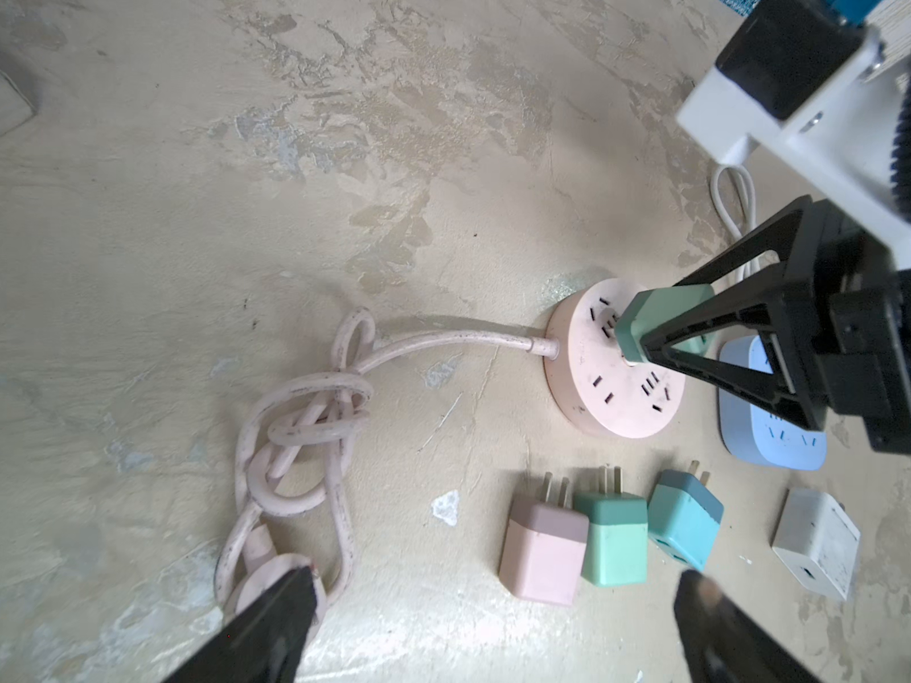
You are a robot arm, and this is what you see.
<question>Turn this photo 90° to the right: does the white adapter seen at 817,541 end up above or below the mint plug seen at 615,543?</question>
<answer>below</answer>
<question>Should someone push the round pink socket seen at 612,396 rightward, as the camera sees it, to bring it within the gripper's reach?</question>
<answer>no</answer>
<question>If a horizontal line sweeps down the photo from its top edge, which would it touch first, the round pink socket seen at 612,396 or the white adapter seen at 817,541?</question>
<answer>the round pink socket</answer>
<question>Suppose the white adapter seen at 817,541 and the mint plug seen at 615,543 swapped spots. In the image, which side of the mint plug seen at 615,543 would the white adapter seen at 817,541 then be on: left or right?</question>
<answer>left</answer>
